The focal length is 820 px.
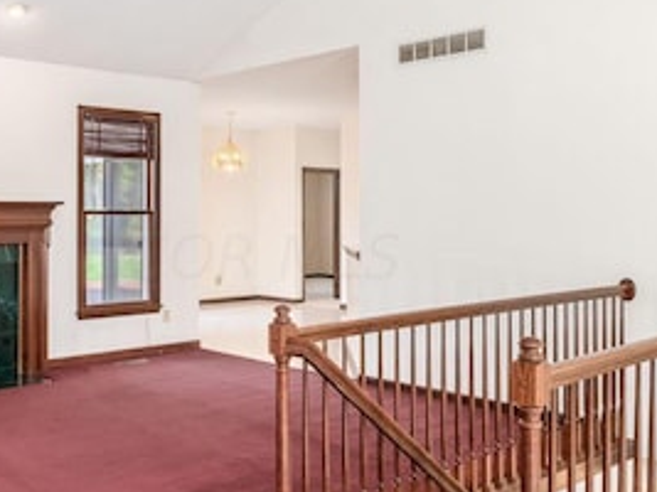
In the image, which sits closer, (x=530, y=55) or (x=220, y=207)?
(x=530, y=55)

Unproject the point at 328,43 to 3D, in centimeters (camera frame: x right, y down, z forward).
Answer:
(-2, -164, 670)

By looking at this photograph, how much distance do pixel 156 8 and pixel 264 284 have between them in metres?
6.80

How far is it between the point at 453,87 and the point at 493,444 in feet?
8.47

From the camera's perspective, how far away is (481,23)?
5.73m

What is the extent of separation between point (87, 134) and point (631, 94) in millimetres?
4630

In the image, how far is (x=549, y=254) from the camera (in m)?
5.42

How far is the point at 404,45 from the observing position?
6.17m

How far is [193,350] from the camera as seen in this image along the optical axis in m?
8.12

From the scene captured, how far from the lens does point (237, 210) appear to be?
1268 centimetres

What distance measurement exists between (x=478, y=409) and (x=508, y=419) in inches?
16.5

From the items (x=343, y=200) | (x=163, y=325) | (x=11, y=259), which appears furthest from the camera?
(x=343, y=200)

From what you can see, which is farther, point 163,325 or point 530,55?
point 163,325

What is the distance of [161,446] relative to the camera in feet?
15.8

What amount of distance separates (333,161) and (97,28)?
661 cm

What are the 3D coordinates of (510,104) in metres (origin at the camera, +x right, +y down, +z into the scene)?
(1.18, -0.93, 5.59)

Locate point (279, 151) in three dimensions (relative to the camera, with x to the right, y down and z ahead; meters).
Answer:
(-0.78, -1.43, 12.46)

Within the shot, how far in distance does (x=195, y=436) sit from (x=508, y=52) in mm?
3211

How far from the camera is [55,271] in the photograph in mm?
7142

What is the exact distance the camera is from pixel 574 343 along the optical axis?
4945mm

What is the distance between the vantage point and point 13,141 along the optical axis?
270 inches

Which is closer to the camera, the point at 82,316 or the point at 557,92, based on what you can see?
the point at 557,92

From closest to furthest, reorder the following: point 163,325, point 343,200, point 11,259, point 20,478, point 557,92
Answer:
point 20,478, point 557,92, point 11,259, point 163,325, point 343,200
